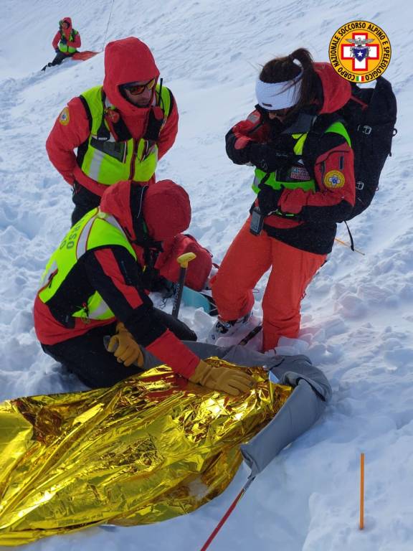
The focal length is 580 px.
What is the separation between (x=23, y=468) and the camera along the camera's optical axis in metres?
2.37

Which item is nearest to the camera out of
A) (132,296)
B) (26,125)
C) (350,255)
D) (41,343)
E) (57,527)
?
(57,527)

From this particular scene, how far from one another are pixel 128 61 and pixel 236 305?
5.05 feet

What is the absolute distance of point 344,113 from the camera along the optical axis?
9.25ft

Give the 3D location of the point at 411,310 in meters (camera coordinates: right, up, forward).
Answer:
(1.17, -0.20, 3.29)

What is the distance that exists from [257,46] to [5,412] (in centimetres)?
848

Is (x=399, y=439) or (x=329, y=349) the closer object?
(x=399, y=439)

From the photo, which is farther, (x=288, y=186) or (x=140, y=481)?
(x=288, y=186)

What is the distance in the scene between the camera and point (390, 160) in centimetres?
537

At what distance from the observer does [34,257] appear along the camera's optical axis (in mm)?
4918

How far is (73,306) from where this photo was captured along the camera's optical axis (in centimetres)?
298

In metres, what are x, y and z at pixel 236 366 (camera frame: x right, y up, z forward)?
(0.15, -0.45, 2.82)

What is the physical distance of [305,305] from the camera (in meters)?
3.75

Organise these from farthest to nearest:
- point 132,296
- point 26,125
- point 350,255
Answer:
point 26,125 > point 350,255 > point 132,296

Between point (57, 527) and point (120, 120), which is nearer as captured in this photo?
point (57, 527)

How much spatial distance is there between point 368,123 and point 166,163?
166 inches

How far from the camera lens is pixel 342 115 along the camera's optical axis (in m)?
2.83

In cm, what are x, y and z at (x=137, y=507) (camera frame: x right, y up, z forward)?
(-27, -90, 224)

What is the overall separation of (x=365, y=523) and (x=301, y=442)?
1.67 feet

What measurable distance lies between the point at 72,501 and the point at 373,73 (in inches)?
194

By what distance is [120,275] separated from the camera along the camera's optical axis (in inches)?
103

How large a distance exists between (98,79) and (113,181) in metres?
8.02

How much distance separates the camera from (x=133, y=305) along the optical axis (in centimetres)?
266
